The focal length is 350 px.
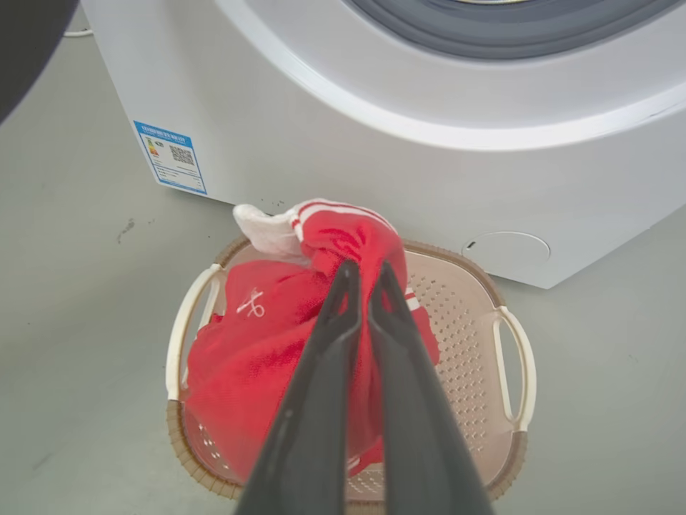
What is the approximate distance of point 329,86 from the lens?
13.15 inches

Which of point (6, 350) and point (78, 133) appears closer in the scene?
point (6, 350)

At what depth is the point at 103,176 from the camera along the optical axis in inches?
21.93

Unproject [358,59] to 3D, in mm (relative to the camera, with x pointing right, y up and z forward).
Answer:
(13, 179, 311)

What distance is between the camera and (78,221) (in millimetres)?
518

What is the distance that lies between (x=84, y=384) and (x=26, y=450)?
8.0cm

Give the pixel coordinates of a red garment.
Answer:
[261, 335]

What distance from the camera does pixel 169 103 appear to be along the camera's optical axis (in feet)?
1.261

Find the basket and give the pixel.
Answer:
(467, 335)

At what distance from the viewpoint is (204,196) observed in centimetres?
55.7

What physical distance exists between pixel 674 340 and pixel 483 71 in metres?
0.603

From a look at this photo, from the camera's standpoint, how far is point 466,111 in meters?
0.327

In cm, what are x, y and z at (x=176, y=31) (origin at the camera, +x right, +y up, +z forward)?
(-14.6, 19.9, 30.9)

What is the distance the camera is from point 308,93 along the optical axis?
0.331 m

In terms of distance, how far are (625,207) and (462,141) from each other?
0.196 metres

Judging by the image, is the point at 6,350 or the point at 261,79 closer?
the point at 261,79

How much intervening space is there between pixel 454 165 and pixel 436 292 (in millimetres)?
152

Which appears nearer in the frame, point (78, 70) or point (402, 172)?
point (402, 172)

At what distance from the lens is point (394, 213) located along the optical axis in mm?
453
